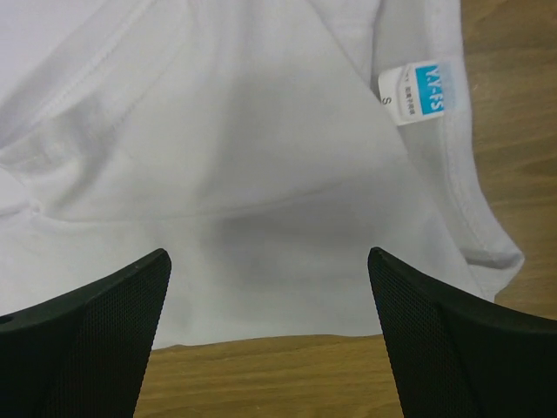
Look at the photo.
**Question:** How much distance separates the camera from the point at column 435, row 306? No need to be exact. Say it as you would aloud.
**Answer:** eighty-four millimetres

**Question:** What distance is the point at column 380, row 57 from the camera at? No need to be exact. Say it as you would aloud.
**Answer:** one hundred fifty-six millimetres

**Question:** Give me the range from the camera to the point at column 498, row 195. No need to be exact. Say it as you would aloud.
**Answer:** one hundred sixty-four millimetres

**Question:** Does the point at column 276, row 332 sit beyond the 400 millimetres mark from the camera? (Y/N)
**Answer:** N

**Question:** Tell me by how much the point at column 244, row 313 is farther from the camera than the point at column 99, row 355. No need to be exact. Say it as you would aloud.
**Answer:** one hundred eleven millimetres

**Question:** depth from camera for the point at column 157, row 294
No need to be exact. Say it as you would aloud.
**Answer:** one hundred thirty-four millimetres

